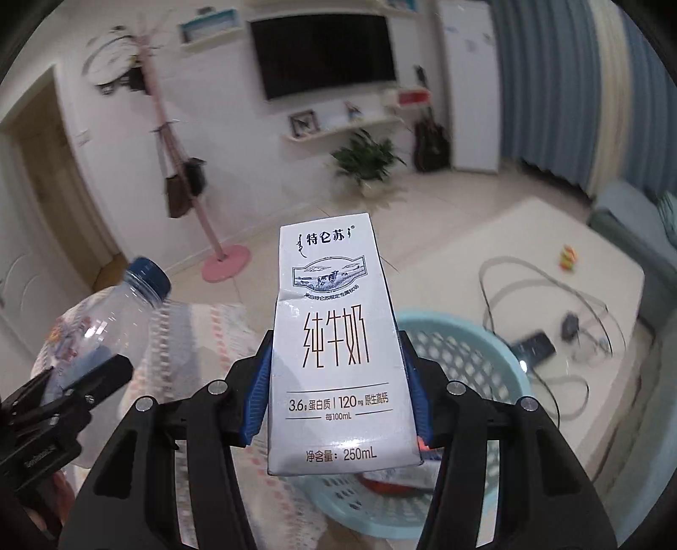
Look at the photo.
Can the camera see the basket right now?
yes
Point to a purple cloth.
no purple cloth in this image
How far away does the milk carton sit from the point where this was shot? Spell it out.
ninety-seven millimetres
